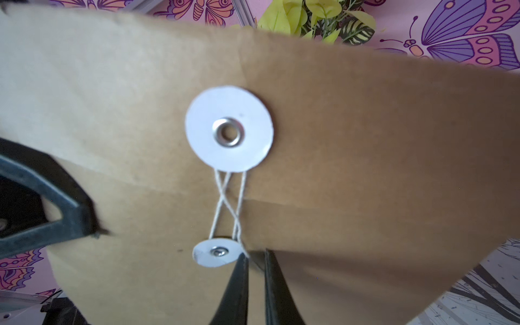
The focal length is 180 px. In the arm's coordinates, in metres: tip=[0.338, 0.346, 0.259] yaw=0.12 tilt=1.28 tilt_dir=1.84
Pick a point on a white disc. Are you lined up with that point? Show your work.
White disc: pixel (229, 127)
Going straight down, the gripper lands at: (256, 263)
Offset right in the image ~ 0.023 m (measured in the arm's xy plane; from this camera angle, the point appears left of the landing spot)
Offset up in the image ~ 0.014 m
Image right, in the arm's axes = (cos(yaw), sin(yaw)) = (cos(0.12), sin(0.12)) = (0.993, 0.120)
Image up, in the arm's axes = (-sin(yaw), cos(yaw)) = (-0.120, 0.993)
Move = offset right * image right + offset up * image up = 0.023 * (0.993, 0.120) + 0.014 * (-0.120, 0.993) = (0.021, 0.017) m
Target = tip + move = (0.338, 0.346) + (0.021, 0.017) = (0.359, 0.363) m
Distance to move = sqrt(0.021**2 + 0.017**2) = 0.027 m
Lined up (within 0.02 m)? 0.027 >= 0.02, so no
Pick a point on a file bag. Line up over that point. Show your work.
File bag: pixel (366, 126)
Going straight down, the gripper lands at: (256, 263)
Offset right in the image ~ 0.060 m
Offset up in the image ~ 0.015 m
Image right, in the arm's axes = (cos(yaw), sin(yaw)) = (cos(0.12), sin(0.12)) = (0.993, 0.120)
Image up, in the arm's axes = (-sin(yaw), cos(yaw)) = (-0.120, 0.993)
Move = offset right * image right + offset up * image up = 0.060 * (0.993, 0.120) + 0.015 * (-0.120, 0.993) = (0.058, 0.022) m
Target = tip + move = (0.338, 0.346) + (0.058, 0.022) = (0.396, 0.368) m
Distance to move = sqrt(0.058**2 + 0.022**2) = 0.062 m
Lined up already (within 0.02 m)? 0.062 >= 0.02, so no
